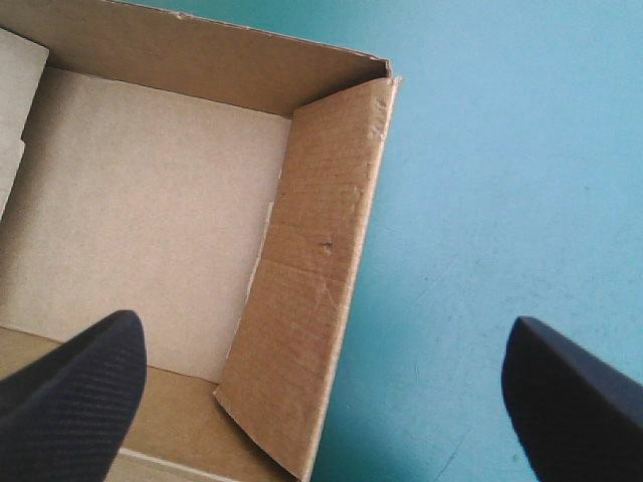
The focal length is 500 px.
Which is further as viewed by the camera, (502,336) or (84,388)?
(502,336)

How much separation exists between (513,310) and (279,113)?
19.1 cm

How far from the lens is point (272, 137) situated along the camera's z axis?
0.33m

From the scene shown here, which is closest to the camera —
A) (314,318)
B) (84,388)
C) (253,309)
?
(84,388)

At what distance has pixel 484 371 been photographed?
30.0cm

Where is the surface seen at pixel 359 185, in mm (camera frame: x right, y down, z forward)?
(17, -14, 214)

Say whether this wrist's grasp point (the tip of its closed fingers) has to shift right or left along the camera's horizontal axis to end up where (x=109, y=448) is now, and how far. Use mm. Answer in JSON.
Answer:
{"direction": "left", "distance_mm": 46}

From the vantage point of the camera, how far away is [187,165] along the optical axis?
1.070 ft

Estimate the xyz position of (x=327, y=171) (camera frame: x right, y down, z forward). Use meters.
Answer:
(0.003, -0.024, 0.249)

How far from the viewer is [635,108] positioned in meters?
0.32

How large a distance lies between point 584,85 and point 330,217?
7.99 inches

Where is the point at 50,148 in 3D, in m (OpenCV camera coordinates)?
(-0.179, -0.046, 0.332)

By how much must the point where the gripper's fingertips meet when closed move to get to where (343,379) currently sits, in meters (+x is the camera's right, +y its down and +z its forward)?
(0.013, 0.066, 0.182)

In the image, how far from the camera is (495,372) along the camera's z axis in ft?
0.98

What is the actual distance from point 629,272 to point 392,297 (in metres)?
0.14

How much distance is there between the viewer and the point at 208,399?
0.28 m

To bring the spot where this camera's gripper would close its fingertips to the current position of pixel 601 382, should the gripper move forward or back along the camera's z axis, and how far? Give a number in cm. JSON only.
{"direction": "back", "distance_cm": 3.3}

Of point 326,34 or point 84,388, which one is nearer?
point 84,388

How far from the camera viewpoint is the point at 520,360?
0.11 metres

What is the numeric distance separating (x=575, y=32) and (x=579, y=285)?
0.16 m

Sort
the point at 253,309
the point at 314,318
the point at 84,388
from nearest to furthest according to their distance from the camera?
the point at 84,388
the point at 314,318
the point at 253,309

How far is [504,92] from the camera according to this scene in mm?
321

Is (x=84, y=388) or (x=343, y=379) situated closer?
(x=84, y=388)

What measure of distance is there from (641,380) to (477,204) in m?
0.14

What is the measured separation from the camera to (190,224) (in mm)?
321

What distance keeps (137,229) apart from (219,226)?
0.05m

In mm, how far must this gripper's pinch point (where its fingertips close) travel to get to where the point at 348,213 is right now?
101
